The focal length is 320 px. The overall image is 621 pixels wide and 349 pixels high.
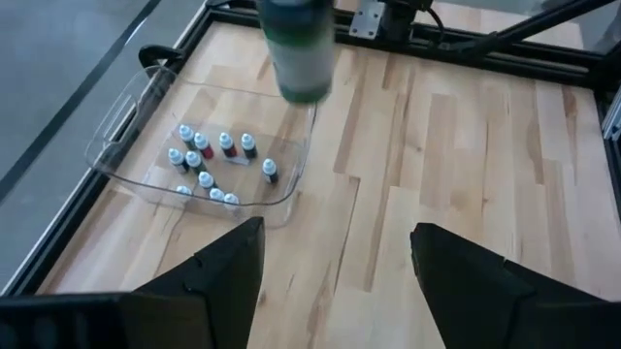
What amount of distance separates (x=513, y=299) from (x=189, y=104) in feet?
1.82

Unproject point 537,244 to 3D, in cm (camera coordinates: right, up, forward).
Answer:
(30.2, -9.1, 41.9)

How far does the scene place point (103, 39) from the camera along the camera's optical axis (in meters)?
1.93

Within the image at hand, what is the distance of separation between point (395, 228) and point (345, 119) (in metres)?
0.20

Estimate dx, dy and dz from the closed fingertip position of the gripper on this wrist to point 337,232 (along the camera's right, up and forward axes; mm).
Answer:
(22, -56, 318)

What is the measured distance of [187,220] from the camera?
1.428 feet

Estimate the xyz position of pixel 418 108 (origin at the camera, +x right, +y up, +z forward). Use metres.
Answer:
(0.178, 0.117, 0.529)

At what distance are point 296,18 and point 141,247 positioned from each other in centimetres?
39.8

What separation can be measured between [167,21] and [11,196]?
4.360ft

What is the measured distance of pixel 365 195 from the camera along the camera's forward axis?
1.489 ft

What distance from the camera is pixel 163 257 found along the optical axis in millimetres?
411

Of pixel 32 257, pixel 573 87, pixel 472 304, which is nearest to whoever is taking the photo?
pixel 472 304

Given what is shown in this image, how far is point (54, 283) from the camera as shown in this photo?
1.291 feet

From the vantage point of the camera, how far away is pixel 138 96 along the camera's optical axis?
0.53m

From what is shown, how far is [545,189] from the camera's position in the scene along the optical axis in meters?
0.46

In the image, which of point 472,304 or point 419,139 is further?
point 419,139

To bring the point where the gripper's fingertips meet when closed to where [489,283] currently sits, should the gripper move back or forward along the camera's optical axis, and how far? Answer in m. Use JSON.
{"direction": "back", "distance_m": 0.043}

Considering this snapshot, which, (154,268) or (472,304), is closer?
(472,304)

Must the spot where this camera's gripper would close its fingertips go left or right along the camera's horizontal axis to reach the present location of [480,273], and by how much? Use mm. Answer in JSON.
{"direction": "right", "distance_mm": 27}

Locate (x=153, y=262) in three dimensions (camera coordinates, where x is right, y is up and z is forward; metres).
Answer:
(-0.208, -0.111, 0.408)

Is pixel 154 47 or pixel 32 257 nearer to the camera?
pixel 32 257

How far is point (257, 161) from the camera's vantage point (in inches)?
18.90

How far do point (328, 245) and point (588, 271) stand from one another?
0.34 meters

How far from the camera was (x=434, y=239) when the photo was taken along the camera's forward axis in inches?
3.51

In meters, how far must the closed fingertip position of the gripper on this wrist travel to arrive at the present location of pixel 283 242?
0.32

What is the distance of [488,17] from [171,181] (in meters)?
0.69

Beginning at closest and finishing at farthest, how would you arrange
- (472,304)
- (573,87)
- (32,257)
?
1. (472,304)
2. (32,257)
3. (573,87)
